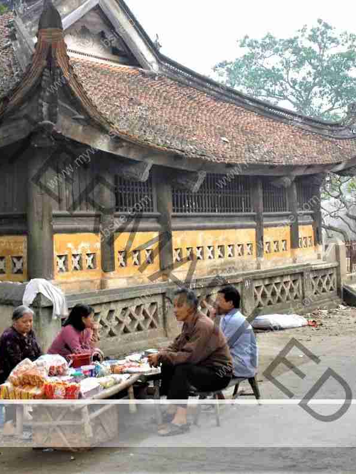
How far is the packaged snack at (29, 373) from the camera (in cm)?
591.0
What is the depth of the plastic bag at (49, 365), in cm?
624.2
